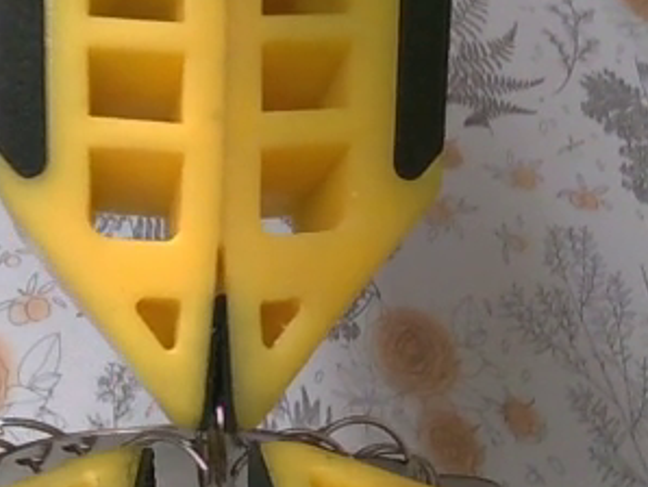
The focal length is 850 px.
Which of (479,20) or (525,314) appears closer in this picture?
(525,314)

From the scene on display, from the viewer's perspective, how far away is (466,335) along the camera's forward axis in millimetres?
407

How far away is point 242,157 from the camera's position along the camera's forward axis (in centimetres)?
9.3

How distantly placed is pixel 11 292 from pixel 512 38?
0.333 meters

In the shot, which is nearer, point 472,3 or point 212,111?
point 212,111

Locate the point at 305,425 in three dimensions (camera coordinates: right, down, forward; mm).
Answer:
(-9, 74, 360)

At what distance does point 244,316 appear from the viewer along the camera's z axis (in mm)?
97

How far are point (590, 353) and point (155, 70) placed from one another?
36.9cm

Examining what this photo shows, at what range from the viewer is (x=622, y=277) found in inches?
17.91

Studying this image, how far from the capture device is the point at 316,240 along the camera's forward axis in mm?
97

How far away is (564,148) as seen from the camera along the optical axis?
0.487 meters

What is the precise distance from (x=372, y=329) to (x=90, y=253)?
307 millimetres

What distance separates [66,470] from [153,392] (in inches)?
0.62

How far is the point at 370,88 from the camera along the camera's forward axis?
0.096m

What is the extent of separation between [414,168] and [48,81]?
0.137 ft

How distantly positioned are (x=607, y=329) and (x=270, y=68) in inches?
14.66

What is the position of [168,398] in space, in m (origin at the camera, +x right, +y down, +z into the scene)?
(-0.018, 0.018, 0.097)

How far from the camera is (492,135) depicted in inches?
18.70

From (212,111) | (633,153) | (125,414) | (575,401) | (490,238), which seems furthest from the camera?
(633,153)

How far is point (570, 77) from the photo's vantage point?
51.8 cm

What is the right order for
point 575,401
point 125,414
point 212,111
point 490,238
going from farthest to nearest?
1. point 490,238
2. point 575,401
3. point 125,414
4. point 212,111

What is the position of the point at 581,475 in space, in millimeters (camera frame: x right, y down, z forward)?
(108, 98, 392)

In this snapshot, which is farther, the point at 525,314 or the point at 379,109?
the point at 525,314
